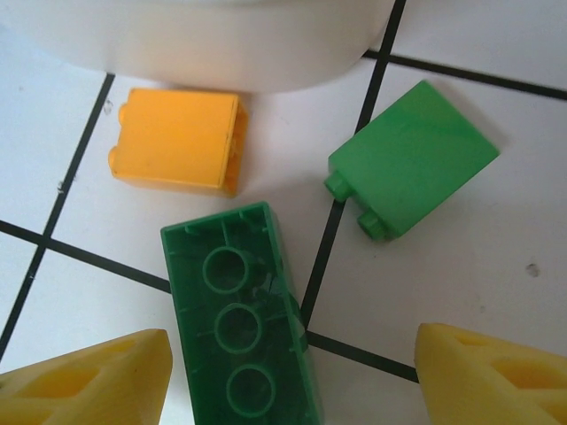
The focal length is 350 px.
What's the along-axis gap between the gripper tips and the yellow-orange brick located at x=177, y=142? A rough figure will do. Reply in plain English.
I'd say 43 mm.

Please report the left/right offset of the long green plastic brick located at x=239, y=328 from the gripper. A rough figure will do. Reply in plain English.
About 15 mm left.

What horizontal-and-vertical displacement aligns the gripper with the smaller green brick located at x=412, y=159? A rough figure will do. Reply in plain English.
Approximately 35 mm right and 42 mm up.

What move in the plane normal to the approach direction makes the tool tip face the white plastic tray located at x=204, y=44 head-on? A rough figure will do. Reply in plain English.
The move is 23 mm left and 72 mm up.

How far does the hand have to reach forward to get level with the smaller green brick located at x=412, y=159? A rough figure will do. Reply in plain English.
About 30 mm, forward only.

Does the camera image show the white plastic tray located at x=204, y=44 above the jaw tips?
Yes.

